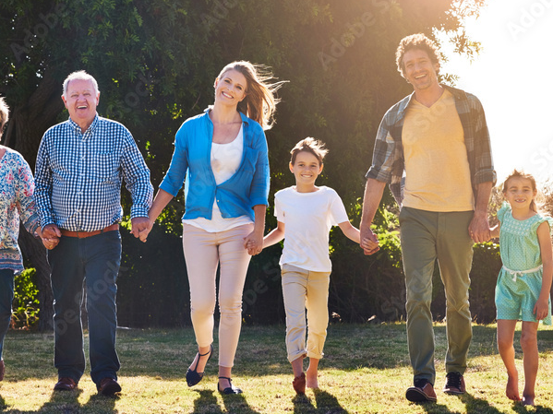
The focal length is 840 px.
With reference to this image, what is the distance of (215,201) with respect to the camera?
5.97m

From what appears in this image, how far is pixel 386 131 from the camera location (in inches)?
242

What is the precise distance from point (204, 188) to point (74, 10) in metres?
5.69

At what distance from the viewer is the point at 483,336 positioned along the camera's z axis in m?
11.0

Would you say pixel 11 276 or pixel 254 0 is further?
pixel 254 0

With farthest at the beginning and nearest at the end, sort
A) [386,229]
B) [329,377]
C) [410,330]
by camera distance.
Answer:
[386,229]
[329,377]
[410,330]

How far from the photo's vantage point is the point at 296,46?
12986 mm

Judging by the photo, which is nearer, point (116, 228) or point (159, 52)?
point (116, 228)

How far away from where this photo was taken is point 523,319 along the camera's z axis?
5412mm

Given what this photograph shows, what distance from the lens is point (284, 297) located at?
6311 mm

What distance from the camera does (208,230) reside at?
5976 mm

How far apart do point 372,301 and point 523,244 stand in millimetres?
10552

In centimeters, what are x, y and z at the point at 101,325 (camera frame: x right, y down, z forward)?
(-125, 84, 609)

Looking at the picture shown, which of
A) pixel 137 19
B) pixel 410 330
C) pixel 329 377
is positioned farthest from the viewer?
pixel 137 19

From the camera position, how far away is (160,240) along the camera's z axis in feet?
52.0

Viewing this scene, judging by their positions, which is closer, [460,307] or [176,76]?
[460,307]

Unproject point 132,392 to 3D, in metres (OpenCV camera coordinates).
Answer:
(-1.03, 1.33, 6.18)

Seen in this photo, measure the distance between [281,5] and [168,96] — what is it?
2218mm

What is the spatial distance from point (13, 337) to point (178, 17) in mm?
4833

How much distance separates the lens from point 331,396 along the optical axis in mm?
5976

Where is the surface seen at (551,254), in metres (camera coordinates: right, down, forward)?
(1.79, 0.31, 5.44)

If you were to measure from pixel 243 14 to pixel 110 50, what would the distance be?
2.34m

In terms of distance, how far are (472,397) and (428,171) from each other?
5.14 ft
